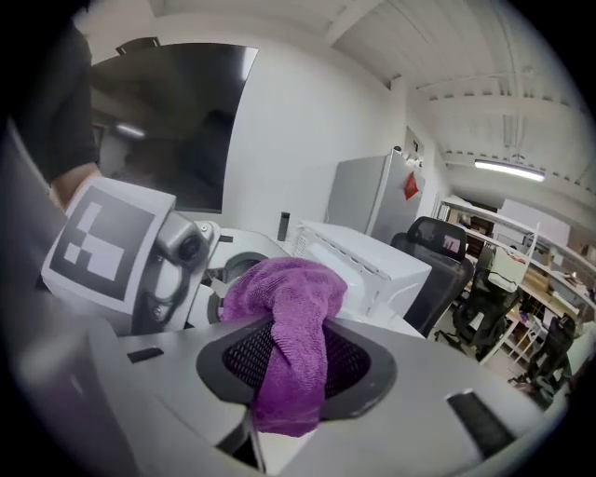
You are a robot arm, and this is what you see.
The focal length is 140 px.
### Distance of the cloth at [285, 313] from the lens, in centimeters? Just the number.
8.4

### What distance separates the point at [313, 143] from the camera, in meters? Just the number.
0.986

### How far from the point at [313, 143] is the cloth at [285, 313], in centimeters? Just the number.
122.3

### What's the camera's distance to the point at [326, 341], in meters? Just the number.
0.082

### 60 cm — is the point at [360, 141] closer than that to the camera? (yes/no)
no

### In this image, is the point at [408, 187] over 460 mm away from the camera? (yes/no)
yes

